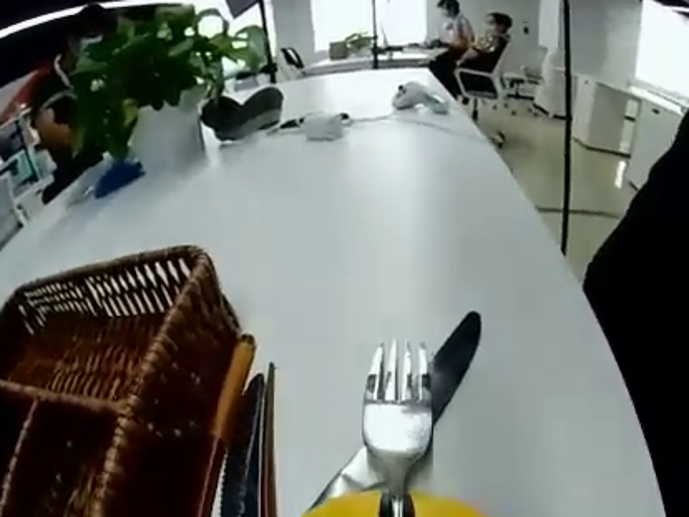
* **farther from camera (the spot at (298, 37) vs the spot at (374, 225)):** the spot at (298, 37)
* **distance to the white bench near (397, 206) minus distance to the fork near (397, 409):** 17 cm
* **3D dist the fork near (397, 409) to the knife near (450, 361):** 4 cm
* **extra camera distance the spot at (548, 167) compared to the knife near (450, 361):** 199 cm
* **the spot at (500, 443) to the white bench near (397, 206) dist:** 21 cm
* **sensor-to-spot at (334, 305) distance:** 20 cm
